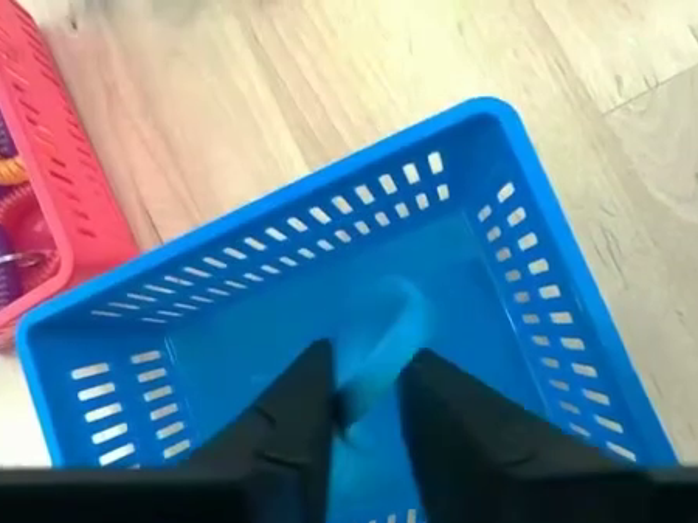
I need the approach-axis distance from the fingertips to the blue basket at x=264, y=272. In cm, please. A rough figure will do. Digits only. 7
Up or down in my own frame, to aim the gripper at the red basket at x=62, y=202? up
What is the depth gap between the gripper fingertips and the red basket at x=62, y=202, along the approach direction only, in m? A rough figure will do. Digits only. 0.06
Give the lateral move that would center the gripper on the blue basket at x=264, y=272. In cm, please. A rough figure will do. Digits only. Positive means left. +3
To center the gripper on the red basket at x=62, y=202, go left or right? left
